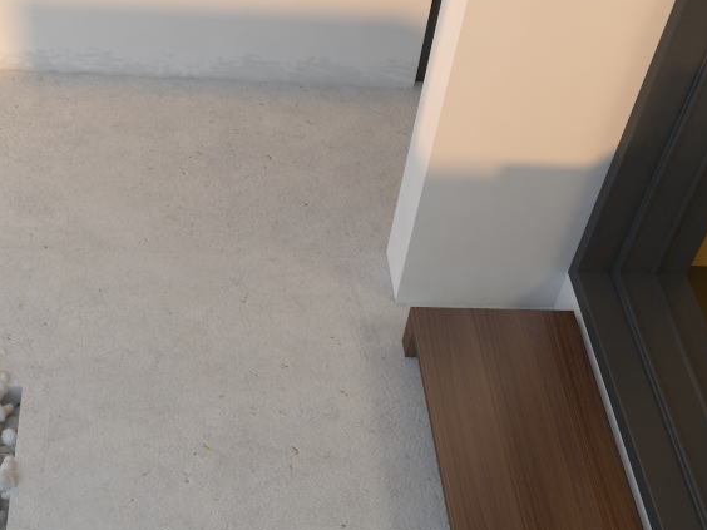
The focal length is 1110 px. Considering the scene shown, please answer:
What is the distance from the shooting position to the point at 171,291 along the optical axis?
2387 mm

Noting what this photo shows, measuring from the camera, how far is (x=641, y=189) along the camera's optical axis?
7.44 ft

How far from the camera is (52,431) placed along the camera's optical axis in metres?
2.06

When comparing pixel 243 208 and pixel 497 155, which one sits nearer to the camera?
pixel 497 155

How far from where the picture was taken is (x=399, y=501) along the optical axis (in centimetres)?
206

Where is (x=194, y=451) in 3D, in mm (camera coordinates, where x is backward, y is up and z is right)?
(-2076, -354, -302)

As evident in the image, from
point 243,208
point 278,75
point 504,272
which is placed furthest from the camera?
point 278,75

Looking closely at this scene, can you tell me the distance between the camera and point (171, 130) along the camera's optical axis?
9.20 feet

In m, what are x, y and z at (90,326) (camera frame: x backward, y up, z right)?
(-2.28, -0.12, -0.55)

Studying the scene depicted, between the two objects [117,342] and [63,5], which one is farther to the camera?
[63,5]

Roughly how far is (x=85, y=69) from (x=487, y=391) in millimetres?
1434

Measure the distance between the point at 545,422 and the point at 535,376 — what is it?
12cm

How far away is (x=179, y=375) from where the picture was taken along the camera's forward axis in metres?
2.21

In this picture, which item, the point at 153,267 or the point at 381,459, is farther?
the point at 153,267

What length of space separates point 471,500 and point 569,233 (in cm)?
68

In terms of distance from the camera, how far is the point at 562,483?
6.62 feet

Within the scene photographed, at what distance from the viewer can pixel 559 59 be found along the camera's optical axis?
209 cm

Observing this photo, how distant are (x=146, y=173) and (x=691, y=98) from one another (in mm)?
1235

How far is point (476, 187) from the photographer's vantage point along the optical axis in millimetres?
2265

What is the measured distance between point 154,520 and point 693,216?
4.08 feet

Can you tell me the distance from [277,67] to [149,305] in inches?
35.7

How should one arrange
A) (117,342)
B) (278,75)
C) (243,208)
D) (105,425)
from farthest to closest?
(278,75)
(243,208)
(117,342)
(105,425)

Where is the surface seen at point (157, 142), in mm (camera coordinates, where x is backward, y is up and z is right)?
(-2764, 299, -483)
